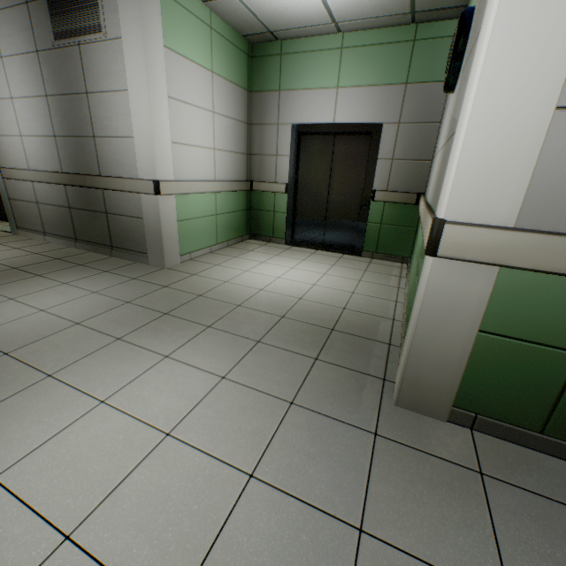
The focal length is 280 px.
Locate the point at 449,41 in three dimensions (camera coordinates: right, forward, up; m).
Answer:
(2.20, 3.74, 3.20)

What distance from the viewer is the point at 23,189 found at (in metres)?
4.68

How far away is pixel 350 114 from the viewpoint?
4465 millimetres

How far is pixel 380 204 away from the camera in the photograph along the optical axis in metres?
4.69

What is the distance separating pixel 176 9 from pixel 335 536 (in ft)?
16.2

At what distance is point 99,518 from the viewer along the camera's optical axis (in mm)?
1119

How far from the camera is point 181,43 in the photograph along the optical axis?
3.47 m

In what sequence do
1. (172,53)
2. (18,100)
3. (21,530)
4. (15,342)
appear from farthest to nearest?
(18,100) → (172,53) → (15,342) → (21,530)

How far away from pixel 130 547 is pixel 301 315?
2.05 m

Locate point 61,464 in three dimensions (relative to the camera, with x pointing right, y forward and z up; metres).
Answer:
(-1.03, 1.31, -0.84)

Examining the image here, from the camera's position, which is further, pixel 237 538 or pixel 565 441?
pixel 565 441

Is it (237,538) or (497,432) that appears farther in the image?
(497,432)

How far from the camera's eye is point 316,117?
4.68 meters

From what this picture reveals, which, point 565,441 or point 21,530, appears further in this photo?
point 565,441

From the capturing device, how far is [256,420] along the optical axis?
1604mm

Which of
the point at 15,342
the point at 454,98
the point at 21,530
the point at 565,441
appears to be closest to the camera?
the point at 21,530

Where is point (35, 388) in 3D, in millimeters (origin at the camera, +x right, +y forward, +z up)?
(-1515, 1734, -648)

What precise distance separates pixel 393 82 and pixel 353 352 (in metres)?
4.07

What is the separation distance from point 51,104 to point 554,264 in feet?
18.2

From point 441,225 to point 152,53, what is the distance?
3601 mm

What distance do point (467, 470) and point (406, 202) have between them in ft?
12.9

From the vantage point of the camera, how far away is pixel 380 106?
427 centimetres

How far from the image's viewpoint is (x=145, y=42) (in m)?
3.01
